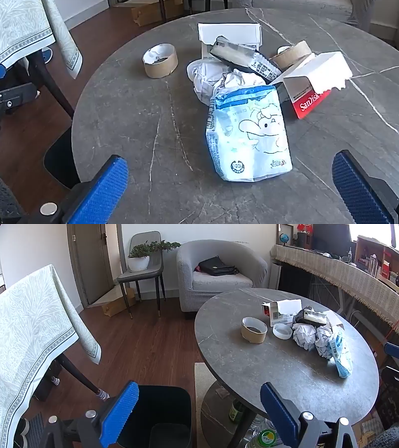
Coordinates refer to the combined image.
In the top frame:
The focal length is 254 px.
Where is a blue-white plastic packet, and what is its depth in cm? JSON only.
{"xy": [251, 137], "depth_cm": 19.7}
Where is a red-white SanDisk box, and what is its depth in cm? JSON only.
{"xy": [312, 83], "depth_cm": 21.3}
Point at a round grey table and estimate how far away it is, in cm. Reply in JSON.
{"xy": [188, 214], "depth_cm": 16.5}
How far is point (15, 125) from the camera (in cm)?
93.0
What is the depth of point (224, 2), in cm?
180.7
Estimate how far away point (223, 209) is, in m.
0.170
